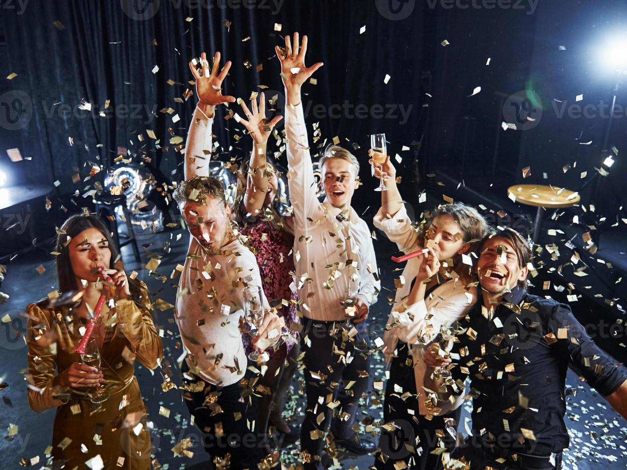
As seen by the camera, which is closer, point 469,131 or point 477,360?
point 477,360

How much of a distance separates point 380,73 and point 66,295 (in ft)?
15.9

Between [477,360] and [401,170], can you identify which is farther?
[401,170]

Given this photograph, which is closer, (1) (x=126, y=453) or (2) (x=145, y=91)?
(1) (x=126, y=453)

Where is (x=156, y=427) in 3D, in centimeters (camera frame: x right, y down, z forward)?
(-90, 110, 313)

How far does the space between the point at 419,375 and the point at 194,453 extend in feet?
4.47

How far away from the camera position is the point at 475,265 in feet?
7.68

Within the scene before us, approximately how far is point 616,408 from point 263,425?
5.54 ft

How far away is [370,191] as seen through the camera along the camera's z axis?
664 centimetres

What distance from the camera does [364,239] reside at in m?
2.76

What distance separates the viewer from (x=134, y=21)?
6006mm

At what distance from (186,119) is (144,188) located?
1133 millimetres

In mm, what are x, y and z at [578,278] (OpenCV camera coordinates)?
(2135, 350, 4517)

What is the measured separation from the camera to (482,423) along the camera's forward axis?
2.21 metres

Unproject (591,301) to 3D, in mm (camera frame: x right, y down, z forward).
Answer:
(2100, 503, 4239)

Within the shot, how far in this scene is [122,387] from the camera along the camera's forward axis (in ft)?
6.88

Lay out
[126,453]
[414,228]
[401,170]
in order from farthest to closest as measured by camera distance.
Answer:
1. [401,170]
2. [414,228]
3. [126,453]

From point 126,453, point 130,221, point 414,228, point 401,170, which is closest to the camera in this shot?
point 126,453

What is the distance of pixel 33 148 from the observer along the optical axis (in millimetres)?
6215

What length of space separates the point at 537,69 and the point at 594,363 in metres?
4.33

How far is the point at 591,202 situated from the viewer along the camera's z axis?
5271mm

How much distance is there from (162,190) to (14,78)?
1954 mm

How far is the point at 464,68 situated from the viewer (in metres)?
6.25
